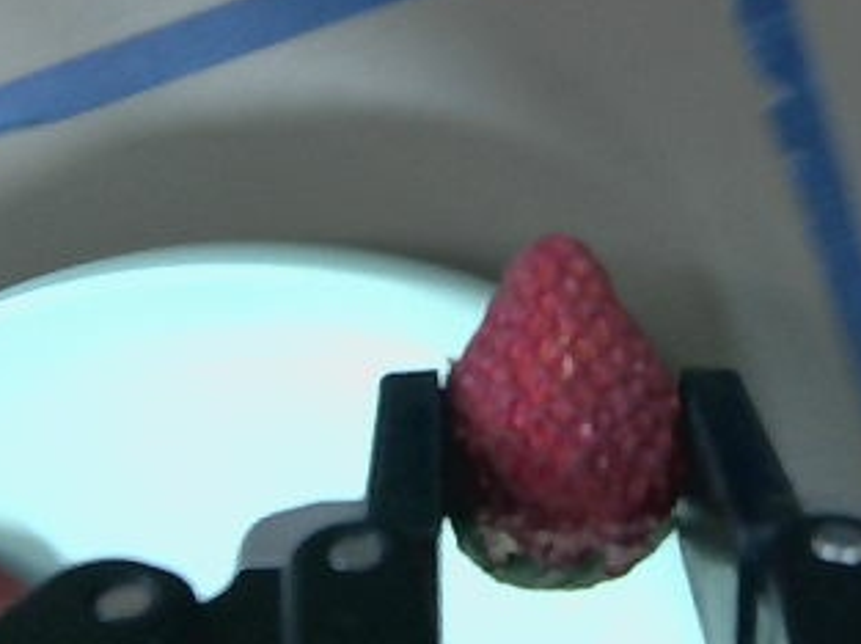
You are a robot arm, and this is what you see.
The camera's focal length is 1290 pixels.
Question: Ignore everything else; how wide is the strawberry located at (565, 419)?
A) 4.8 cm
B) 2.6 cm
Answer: B

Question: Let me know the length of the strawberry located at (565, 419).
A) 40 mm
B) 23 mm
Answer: A

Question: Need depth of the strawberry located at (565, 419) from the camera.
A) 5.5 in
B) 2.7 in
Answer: A

